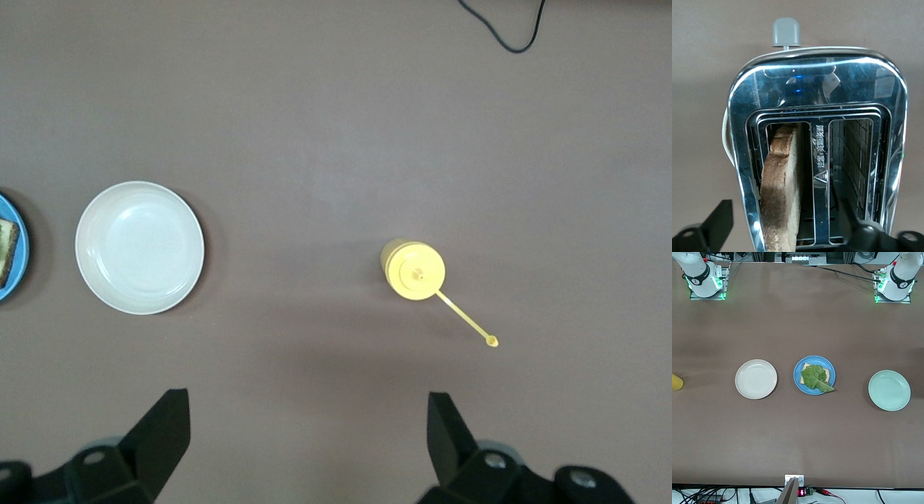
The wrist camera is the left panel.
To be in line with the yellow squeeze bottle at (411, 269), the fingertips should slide 9.1 cm to the right.
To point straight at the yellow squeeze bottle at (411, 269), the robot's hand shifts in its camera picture up.
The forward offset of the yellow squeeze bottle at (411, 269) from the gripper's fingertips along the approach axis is 26.8 cm.
